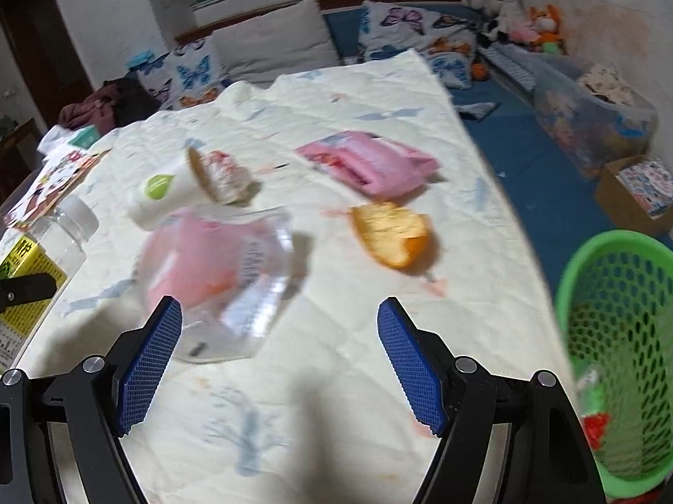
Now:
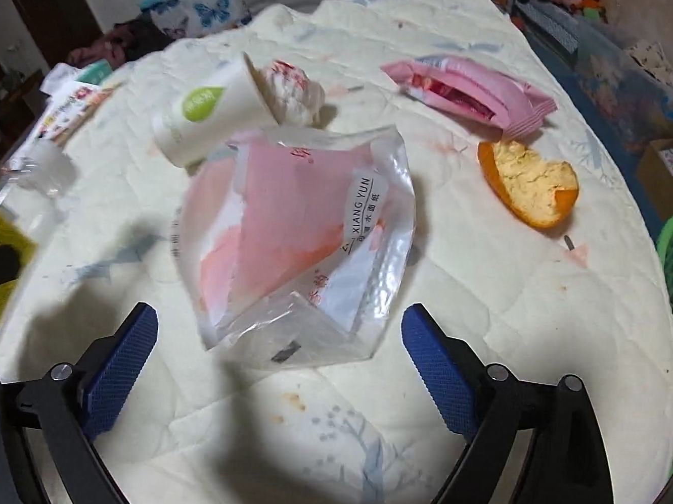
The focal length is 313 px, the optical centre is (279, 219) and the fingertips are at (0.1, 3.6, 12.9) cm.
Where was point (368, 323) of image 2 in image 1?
[252, 335]
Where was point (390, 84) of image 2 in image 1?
[306, 161]
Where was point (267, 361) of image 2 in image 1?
[186, 355]
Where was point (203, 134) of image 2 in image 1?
[160, 208]
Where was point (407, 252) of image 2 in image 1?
[284, 290]
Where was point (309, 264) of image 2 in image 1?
[208, 293]
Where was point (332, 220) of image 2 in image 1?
[229, 268]
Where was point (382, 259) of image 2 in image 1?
[264, 294]
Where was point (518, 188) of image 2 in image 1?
[388, 238]
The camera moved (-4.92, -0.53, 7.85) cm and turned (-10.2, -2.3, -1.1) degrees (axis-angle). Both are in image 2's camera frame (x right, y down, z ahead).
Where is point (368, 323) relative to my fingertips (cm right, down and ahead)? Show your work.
In image 1: (252, 335)
Lens distortion: too large to triangulate
Depth by eye ≈ 12.4 cm
Right of the camera ≈ 3.8 cm
Down from the camera ≈ 4.5 cm
From the fingertips = (right, down, depth) - fingertips = (3.8, 4.5, 12.4) - (0.1, 3.6, 12.9) = (3.7, 0.9, -0.5) cm
Between the fingers? maybe
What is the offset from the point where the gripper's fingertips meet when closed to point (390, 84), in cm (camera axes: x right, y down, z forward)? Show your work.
In image 1: (306, 161)
Lens distortion: too large to triangulate
Depth by eye ≈ 24.4 cm
Right of the camera ≈ 9.8 cm
Down from the camera ≈ -11.9 cm
From the fingertips = (right, down, depth) - fingertips = (9.8, -11.9, 24.4) - (0.1, 3.6, 12.9) = (9.7, -15.5, 11.5) cm
Between the fingers? no
